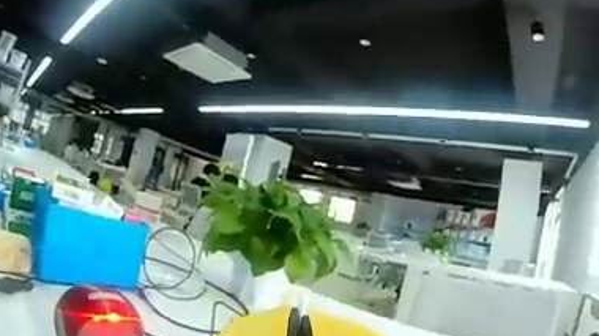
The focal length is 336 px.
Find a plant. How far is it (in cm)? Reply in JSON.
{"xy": [273, 230], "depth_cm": 70.2}
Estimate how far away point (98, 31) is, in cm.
384.6
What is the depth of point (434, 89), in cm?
349.9
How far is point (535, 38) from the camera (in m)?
2.100
